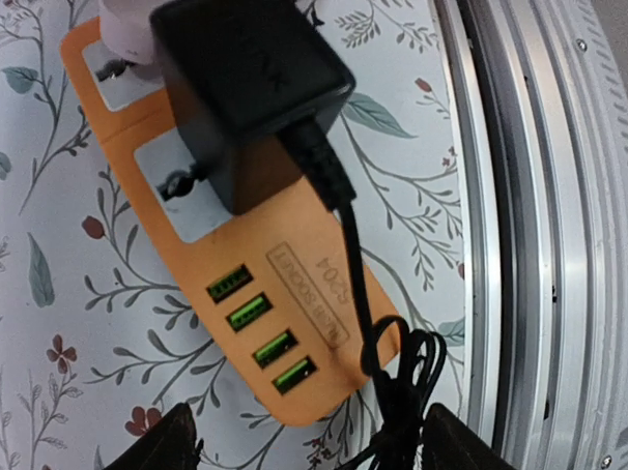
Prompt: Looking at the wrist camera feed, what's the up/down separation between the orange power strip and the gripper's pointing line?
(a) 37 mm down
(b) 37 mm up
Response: (b)

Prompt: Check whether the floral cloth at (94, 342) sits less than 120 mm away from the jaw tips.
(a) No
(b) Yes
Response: (b)

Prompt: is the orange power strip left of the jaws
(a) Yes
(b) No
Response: (a)

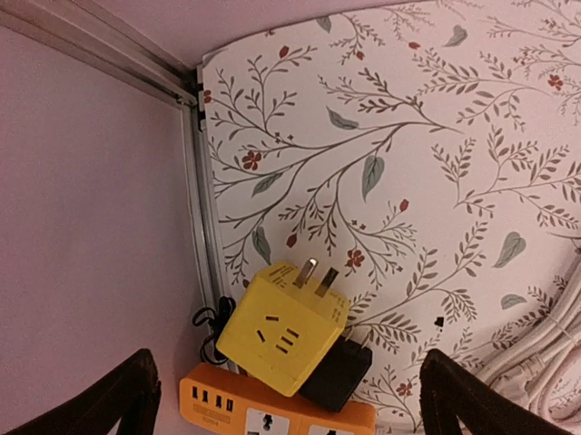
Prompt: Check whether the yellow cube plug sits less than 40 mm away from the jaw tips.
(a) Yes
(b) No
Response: (b)

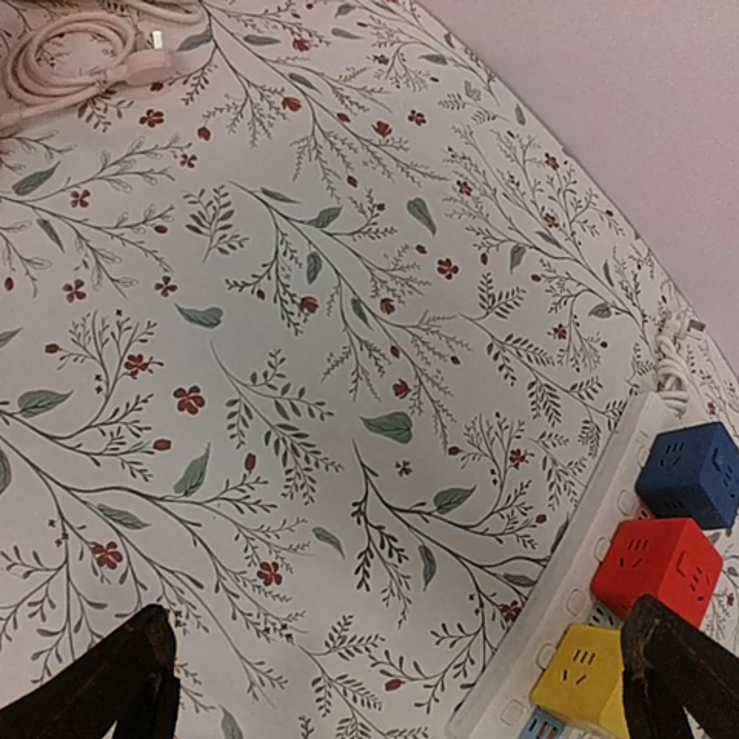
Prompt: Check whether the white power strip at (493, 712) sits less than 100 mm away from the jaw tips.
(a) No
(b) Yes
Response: (a)

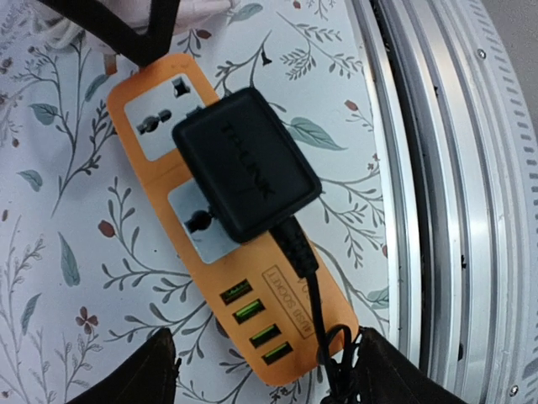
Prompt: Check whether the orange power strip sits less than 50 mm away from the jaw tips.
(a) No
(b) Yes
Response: (b)

